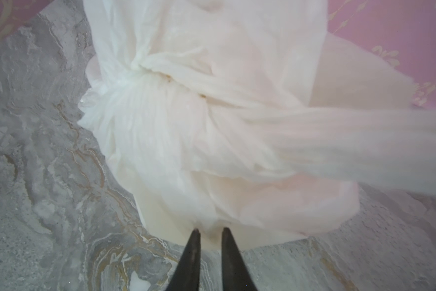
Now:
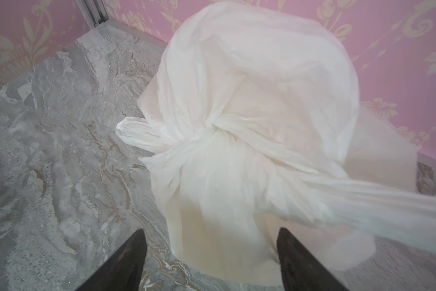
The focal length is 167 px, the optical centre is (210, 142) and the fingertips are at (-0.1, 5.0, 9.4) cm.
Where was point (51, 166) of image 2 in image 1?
[21, 149]
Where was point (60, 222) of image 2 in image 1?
[34, 205]
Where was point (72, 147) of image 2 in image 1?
[42, 128]
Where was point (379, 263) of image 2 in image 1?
[367, 225]
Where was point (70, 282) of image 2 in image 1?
[47, 261]
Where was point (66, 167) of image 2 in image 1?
[37, 149]
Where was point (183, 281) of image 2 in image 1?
[161, 253]
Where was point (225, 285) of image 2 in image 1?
[204, 254]
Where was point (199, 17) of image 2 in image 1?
out of view
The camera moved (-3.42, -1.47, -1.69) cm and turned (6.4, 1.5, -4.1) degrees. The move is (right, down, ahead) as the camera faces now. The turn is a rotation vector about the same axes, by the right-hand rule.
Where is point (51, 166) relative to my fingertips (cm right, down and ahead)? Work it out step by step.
Same point in image 1: (21, 149)
Lens distortion: small
With the camera's turn undone = (21, 149) rotated by (-6.4, -1.5, 4.1) degrees = (9, 154)
Disparity in x = 9 - 51 = -42 px
Pixels from centre = 9 - 210 = -201 px
Depth = (focal length * move right - pixels from centre * move ahead) / disparity = (167 * (-3.42) - (-201) * (-1.69)) / (-42) = (-571.14 - 339.69) / (-42) = -910.83 / (-42) = 21.7 cm
Right of the camera ≈ -20.7 cm
Down from the camera ≈ 2.9 cm
Offset = (right, down, depth) - fingertips = (-20.7, 2.9, 21.7) - (-0.1, 5.0, 9.4) = (-20.6, -2.1, 12.3) cm
Between the fingers? no
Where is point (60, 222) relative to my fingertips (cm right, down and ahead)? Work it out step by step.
Same point in image 1: (34, 205)
Lens distortion: small
With the camera's turn undone = (34, 205) rotated by (-6.4, -1.5, 4.1) degrees = (11, 215)
Disparity in x = 11 - 60 = -49 px
Pixels from centre = 11 - 210 = -199 px
Depth = (focal length * move right - pixels from centre * move ahead) / disparity = (167 * (-3.42) - (-199) * (-1.69)) / (-49) = (-571.14 - 336.31) / (-49) = -907.45 / (-49) = 18.5 cm
Right of the camera ≈ -16.7 cm
Down from the camera ≈ 8.4 cm
Offset = (right, down, depth) - fingertips = (-16.7, 8.4, 18.5) - (-0.1, 5.0, 9.4) = (-16.6, 3.4, 9.1) cm
Between the fingers? no
